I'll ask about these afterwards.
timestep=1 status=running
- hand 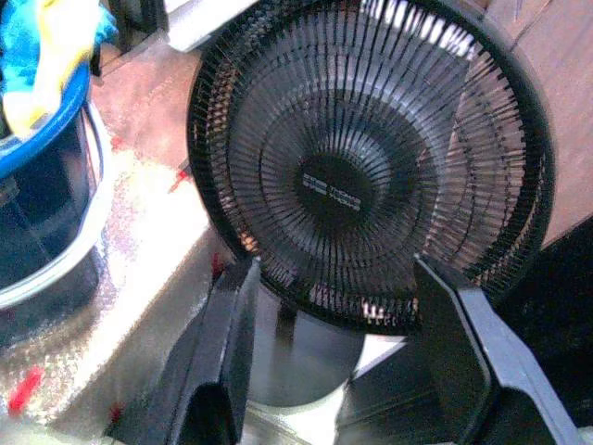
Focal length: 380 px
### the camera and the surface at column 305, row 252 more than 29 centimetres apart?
Yes.

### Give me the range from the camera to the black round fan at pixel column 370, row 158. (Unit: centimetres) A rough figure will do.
32

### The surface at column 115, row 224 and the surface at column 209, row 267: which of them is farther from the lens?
surface at column 209, row 267

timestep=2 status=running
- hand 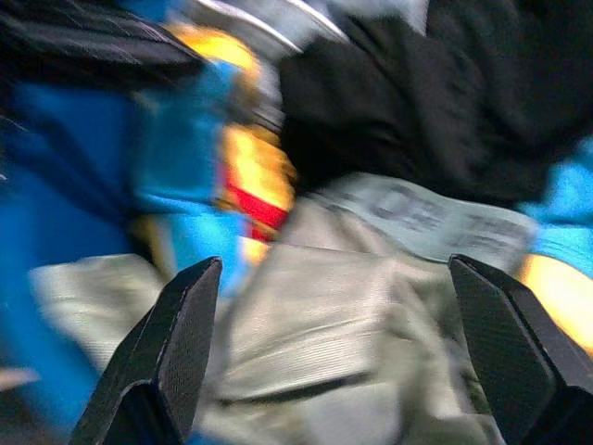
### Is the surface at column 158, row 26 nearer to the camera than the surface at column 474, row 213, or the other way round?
surface at column 158, row 26

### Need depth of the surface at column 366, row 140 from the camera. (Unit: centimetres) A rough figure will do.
22

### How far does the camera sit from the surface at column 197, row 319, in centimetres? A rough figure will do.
9

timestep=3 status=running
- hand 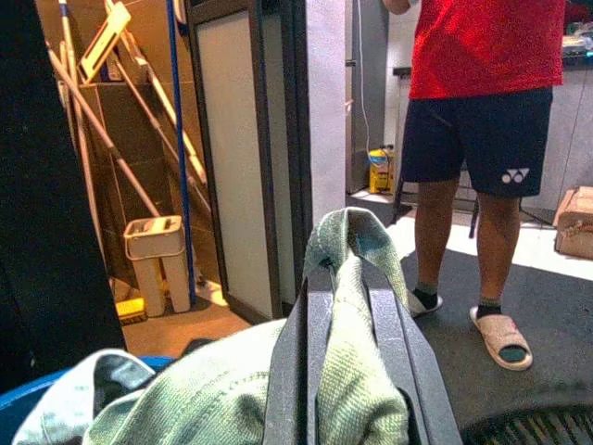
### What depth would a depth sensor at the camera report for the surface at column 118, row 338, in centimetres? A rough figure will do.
46

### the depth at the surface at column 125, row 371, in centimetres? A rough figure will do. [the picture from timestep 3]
35

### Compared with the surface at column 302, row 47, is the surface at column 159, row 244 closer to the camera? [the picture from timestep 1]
No.

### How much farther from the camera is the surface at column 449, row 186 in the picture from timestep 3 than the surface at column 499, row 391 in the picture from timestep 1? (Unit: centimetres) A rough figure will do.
101

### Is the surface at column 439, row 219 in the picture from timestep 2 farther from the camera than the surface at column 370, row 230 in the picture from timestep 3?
Yes.

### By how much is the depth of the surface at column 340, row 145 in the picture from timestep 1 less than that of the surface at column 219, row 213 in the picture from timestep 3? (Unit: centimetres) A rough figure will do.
92

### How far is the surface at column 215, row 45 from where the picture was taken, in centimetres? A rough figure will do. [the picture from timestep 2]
18

